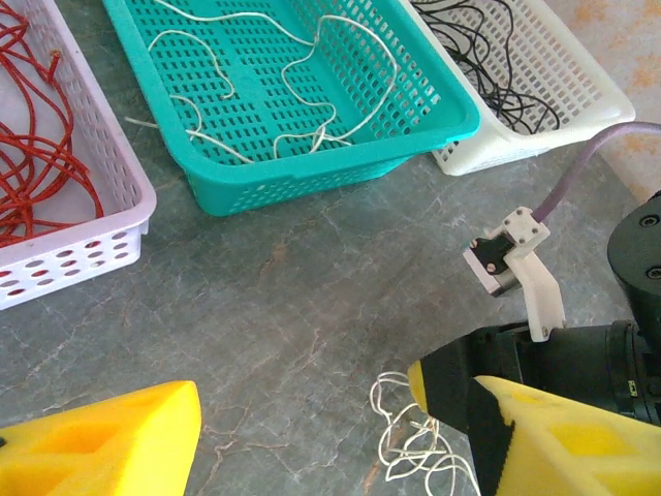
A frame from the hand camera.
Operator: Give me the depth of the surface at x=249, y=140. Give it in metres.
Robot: 0.375
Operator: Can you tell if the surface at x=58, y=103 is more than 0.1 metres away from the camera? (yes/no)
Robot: yes
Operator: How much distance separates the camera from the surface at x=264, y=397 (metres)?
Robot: 0.279
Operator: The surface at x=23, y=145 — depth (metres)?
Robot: 0.275
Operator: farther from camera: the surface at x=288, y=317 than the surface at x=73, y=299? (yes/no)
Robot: yes
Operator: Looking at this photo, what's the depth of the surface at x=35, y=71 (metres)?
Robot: 0.327
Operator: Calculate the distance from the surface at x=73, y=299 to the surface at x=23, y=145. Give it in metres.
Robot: 0.112
